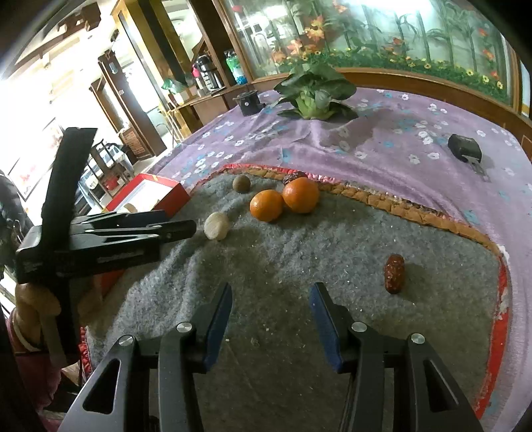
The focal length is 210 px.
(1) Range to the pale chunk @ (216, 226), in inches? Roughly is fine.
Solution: 8 in.
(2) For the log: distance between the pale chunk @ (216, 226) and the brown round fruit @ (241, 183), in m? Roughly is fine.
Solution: 0.06 m.
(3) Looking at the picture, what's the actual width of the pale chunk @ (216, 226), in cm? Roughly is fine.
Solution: 3 cm.
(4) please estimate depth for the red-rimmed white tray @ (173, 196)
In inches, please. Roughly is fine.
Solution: 10 in.
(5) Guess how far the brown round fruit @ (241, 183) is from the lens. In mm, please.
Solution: 231 mm.
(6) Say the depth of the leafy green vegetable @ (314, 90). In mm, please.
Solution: 283 mm.
